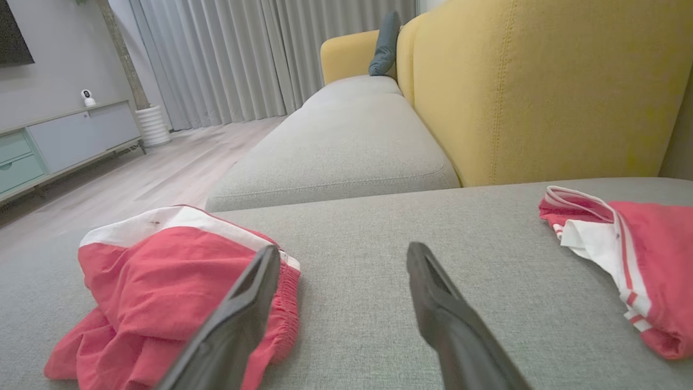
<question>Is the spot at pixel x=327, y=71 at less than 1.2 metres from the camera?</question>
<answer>Nope.</answer>
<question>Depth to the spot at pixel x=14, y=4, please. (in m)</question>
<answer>The spot at pixel x=14, y=4 sits about 2.25 metres away.</answer>
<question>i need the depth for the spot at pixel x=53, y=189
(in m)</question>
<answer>It's 2.34 metres away.</answer>
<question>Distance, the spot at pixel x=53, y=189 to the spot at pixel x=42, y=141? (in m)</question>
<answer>The distance is about 0.50 metres.</answer>
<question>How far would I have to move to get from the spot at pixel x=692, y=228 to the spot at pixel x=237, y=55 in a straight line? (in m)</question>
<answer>Approximately 4.04 metres.</answer>
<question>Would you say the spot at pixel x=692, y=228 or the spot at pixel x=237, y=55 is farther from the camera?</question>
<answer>The spot at pixel x=237, y=55, it's more distant.</answer>
